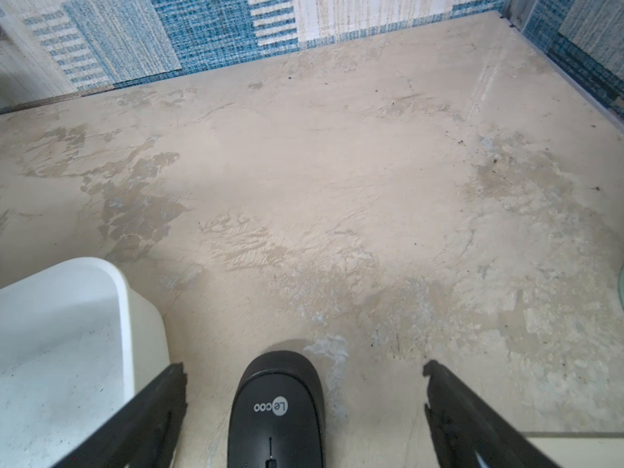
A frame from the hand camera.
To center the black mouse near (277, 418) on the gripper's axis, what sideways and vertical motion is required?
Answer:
1.8 cm left / 7.3 cm down.
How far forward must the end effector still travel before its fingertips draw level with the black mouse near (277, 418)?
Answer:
3.0 cm.
